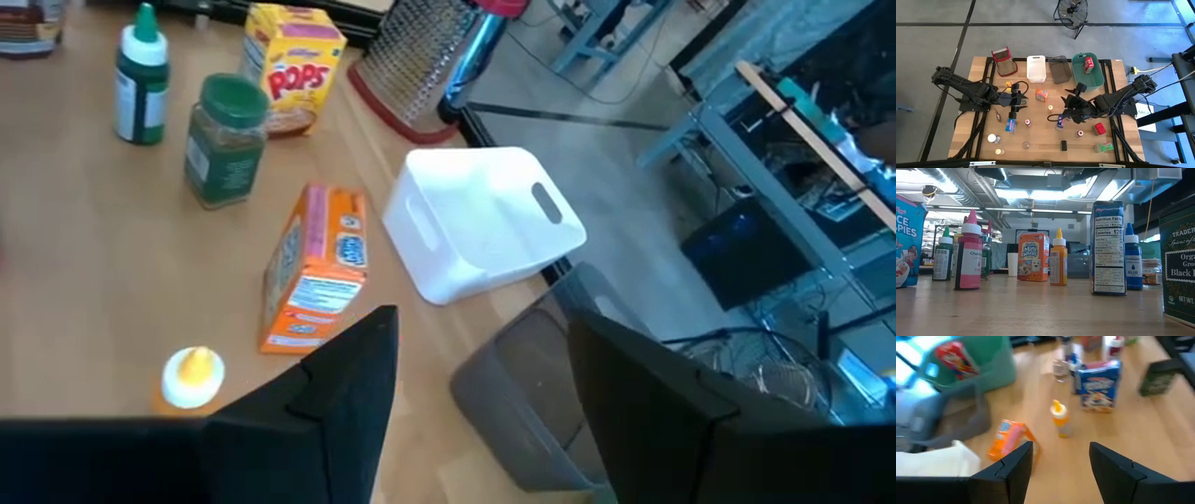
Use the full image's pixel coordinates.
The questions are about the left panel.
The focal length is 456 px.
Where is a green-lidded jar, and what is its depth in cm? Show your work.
Pixel: (226, 133)
Edges: (189, 137), (263, 145)
Apparent span = √((263 − 189)² + (145 − 137)²) = 74 px
Physical span ≈ 5.5 cm
Distance = focal length × physical span ÷ apparent span = 456 × 5.5 ÷ 74 = 33.9 cm
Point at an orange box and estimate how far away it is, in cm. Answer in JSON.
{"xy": [315, 267], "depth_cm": 26.3}
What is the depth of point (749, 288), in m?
2.435
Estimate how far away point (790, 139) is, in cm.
240.9
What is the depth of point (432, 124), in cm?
60.3
